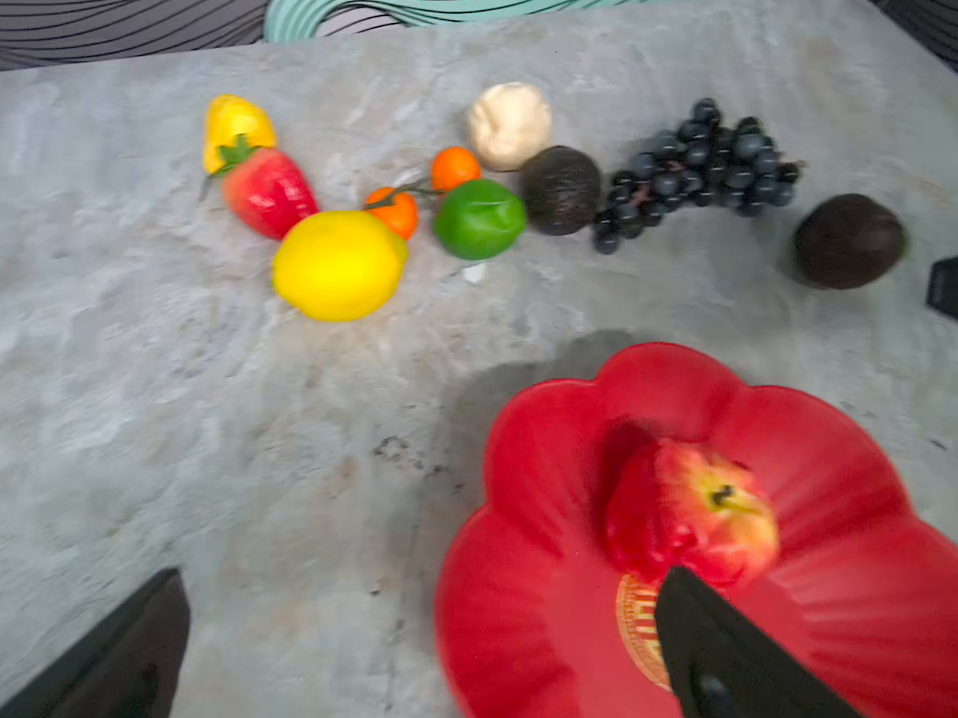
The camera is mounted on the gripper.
Which way would you flick the dark avocado at [559, 174], left or right from the camera's view, to widen its gap to the lemon at [338, 265]?
right

Sorting detections by x descending, would the red flower-rimmed fruit bowl at [873, 599] come before or after an object sitting exactly at the image centre?
before

If the frame were rotated by one half-turn, where would the dark avocado at [559, 174] sit relative to the lemon at [338, 265], left or right?
left

